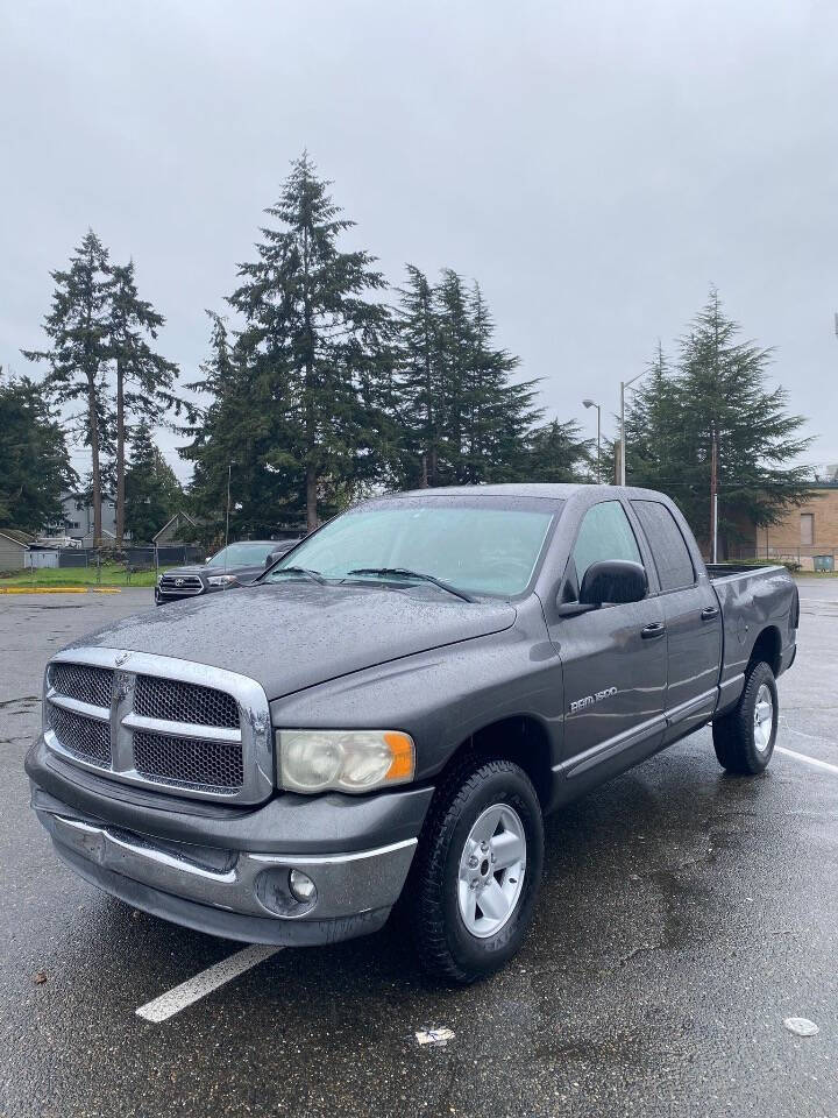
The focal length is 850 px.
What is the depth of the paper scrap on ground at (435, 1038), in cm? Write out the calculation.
Opposite edges: (415, 1040), (455, 1034)
Physical span ≈ 12.7 cm
Apparent span = √((455 − 415)² + (1040 − 1034)²) = 40 px
Distance = focal length × physical span ÷ apparent span = 850 × 12.7 ÷ 40 = 269.9 cm
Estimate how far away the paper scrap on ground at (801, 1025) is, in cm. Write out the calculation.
Opposite edges: (784, 1025), (819, 1029)
Physical span ≈ 11.3 cm
Apparent span = √((819 − 784)² + (1029 − 1025)²) = 35 px
Distance = focal length × physical span ÷ apparent span = 850 × 11.3 ÷ 35 = 274.4 cm
